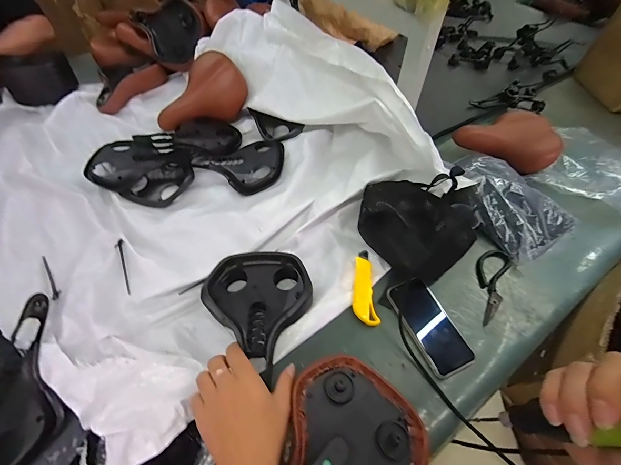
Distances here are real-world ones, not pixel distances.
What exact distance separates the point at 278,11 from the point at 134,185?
602 millimetres

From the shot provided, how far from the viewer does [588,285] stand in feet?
1.929

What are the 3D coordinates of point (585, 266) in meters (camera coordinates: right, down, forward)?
(0.552, 0.068, 0.604)

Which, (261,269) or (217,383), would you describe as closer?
(217,383)

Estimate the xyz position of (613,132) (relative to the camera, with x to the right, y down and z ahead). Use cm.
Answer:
(88.1, -29.0, 87.4)

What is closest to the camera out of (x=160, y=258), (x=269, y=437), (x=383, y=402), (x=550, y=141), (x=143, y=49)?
(x=269, y=437)

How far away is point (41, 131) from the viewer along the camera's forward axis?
0.758 meters

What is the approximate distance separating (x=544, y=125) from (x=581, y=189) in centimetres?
17.9

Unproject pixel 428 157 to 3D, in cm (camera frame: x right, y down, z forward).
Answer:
(24.4, -15.5, 62.1)

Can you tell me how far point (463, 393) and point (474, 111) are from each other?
77.1 centimetres

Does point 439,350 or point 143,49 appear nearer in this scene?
point 439,350

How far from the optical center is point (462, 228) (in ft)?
1.719

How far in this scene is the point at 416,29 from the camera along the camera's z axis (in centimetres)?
59.2

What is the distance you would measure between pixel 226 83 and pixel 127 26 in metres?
0.474

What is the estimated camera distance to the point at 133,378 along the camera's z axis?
1.372 ft

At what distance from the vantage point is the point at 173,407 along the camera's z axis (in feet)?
1.277

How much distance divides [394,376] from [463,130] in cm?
59.2

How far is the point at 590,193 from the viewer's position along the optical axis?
0.663 meters

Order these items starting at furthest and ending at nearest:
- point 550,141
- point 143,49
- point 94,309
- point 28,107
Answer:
point 143,49
point 28,107
point 550,141
point 94,309

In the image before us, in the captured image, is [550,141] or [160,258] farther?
[550,141]

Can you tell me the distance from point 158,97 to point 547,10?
1.752 meters

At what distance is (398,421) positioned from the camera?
1.349 ft

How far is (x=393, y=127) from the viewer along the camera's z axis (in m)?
0.645
